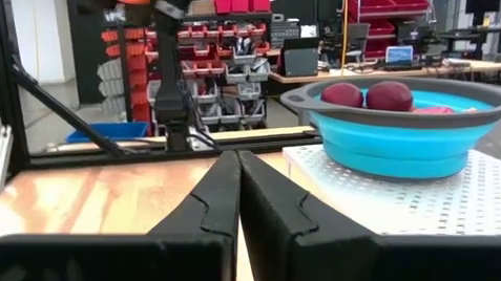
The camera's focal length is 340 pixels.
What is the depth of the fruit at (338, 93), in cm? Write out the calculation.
True size: about 4.2 cm
Edge pixels: (324, 91), (362, 97)
Size in pixels = sqrt((362 - 324)^2 + (97 - 91)^2) = 38 px
Distance = focal length * true size / size in pixels = 340 * 4.2 / 38 = 37.6 cm
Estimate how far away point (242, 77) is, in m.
2.451
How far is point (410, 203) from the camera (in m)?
0.299
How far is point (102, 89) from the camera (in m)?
2.983
